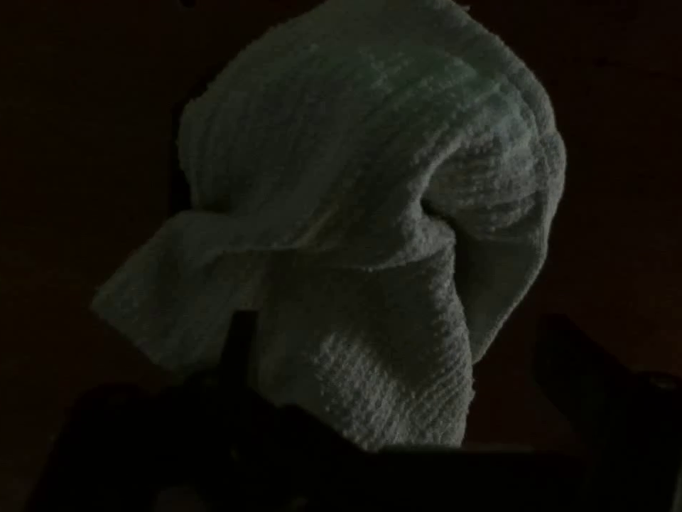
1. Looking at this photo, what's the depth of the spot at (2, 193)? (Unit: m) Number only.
0.305
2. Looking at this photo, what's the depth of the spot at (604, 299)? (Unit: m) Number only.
0.391
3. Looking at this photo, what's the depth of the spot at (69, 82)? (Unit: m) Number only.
0.282
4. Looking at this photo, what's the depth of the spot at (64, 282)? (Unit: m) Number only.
0.337
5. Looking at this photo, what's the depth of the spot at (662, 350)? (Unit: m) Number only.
0.419
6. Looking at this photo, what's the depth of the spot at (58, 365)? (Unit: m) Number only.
0.366
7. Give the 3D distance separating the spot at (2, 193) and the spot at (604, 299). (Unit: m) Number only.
0.411
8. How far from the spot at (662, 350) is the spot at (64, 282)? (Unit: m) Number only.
0.441
